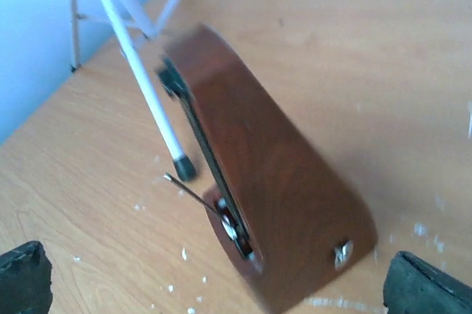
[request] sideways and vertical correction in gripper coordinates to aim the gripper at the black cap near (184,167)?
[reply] left: 3.6 centimetres, down: 12.0 centimetres
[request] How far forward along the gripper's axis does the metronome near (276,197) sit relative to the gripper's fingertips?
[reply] 8.6 centimetres
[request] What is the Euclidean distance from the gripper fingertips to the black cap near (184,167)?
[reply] 27.1 centimetres
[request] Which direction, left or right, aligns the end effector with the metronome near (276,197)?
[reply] right
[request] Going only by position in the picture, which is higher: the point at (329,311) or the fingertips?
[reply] the fingertips
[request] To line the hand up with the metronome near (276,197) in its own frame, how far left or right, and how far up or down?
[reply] right: 3.1 centimetres, down: 4.2 centimetres
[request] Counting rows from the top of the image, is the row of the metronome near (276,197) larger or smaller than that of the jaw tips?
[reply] smaller
